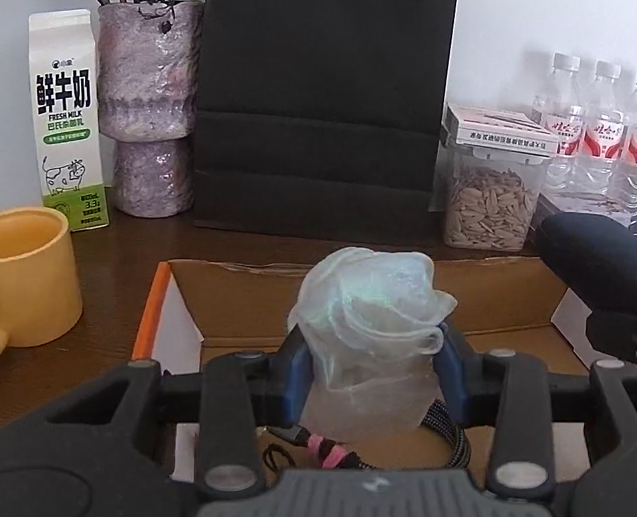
Measure the straight-line distance from the box located at (514, 292) to the pouch located at (371, 325). Use m.
0.280 meters
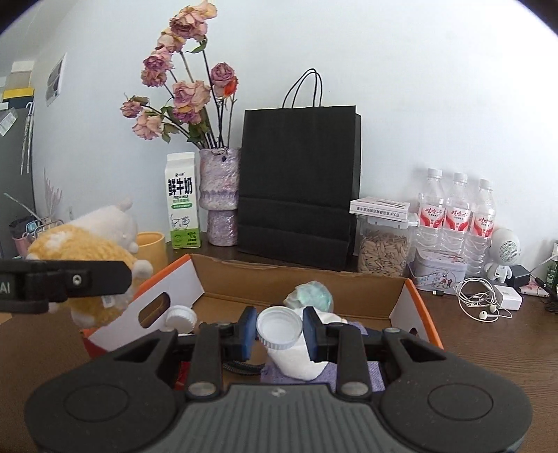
Measure the straight-line distance from the red cardboard box located at (296, 279) to the white cloth located at (300, 366). Use m.
0.171 meters
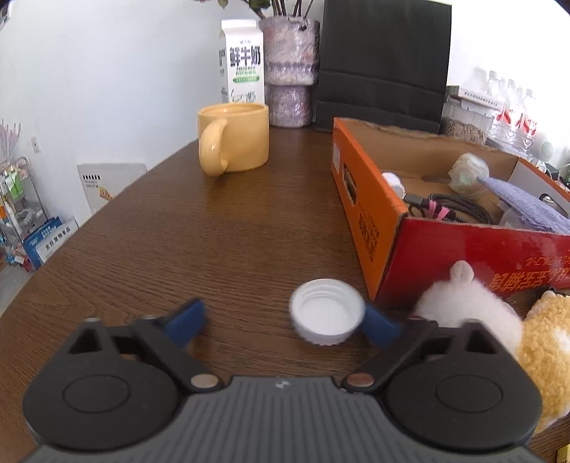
Measure the straight-line distance from the spot at pixel (411, 250) to the spot at pixel (176, 115). Use m.
0.739 meters
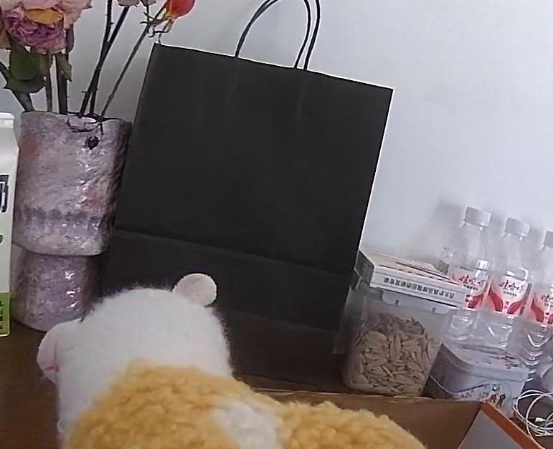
Measure the straight-line distance from the spot at pixel (418, 374) to the black paper bag located at (250, 195). Use m.
0.270 meters
